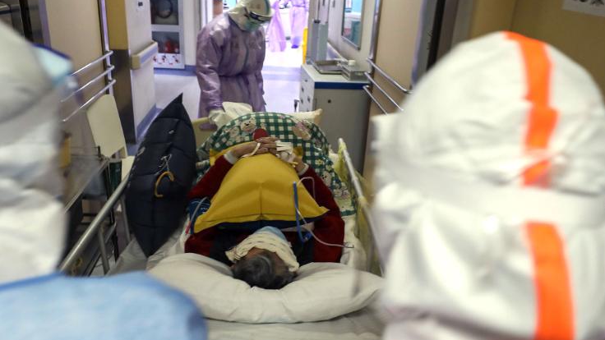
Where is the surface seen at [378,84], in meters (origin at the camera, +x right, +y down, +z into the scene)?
(0.56, -0.65, 3.45)

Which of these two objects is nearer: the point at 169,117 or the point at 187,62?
the point at 169,117

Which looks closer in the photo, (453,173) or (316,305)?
(453,173)

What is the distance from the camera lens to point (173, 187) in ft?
6.48

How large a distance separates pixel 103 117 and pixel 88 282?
4.76 feet

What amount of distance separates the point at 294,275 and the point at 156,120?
4.05 feet

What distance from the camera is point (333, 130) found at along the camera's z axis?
3.84 m

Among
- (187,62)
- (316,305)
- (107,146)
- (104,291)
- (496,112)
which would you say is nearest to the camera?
(496,112)

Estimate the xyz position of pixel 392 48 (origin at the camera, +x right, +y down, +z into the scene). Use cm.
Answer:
(62, -86, 319)

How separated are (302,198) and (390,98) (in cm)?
143

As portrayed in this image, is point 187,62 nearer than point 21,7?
No

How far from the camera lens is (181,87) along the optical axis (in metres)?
6.74

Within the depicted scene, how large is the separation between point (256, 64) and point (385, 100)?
112cm

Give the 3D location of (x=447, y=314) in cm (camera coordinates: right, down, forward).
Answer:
(17, 17, 56)

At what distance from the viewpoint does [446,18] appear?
2.35m

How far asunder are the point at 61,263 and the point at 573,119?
1351mm

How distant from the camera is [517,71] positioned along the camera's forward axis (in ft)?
1.82

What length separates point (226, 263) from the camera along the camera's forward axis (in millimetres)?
1861

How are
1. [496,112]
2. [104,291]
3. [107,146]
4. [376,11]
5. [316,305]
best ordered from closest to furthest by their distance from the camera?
[496,112] → [104,291] → [316,305] → [107,146] → [376,11]

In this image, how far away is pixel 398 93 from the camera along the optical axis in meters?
3.04

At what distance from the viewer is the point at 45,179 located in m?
0.66

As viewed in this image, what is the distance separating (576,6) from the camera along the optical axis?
1728 mm

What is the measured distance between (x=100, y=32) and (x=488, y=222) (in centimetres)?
355
